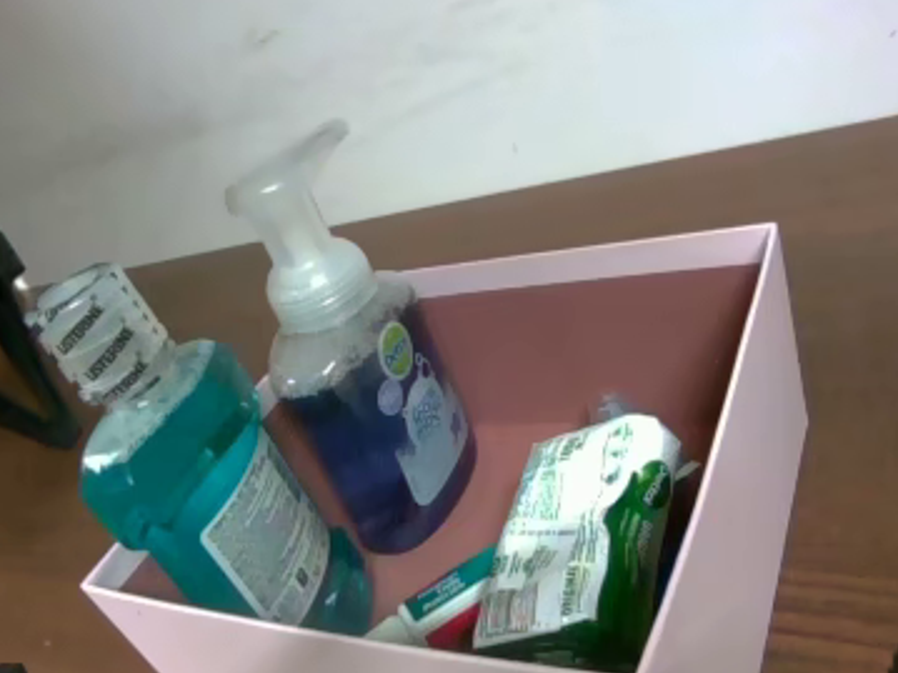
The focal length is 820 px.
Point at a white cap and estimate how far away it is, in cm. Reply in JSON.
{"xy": [323, 283], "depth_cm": 31.1}
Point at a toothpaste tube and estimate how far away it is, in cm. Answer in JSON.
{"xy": [433, 616], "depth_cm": 29.7}
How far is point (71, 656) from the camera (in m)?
0.39
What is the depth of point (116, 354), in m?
0.24
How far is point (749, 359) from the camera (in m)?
0.24
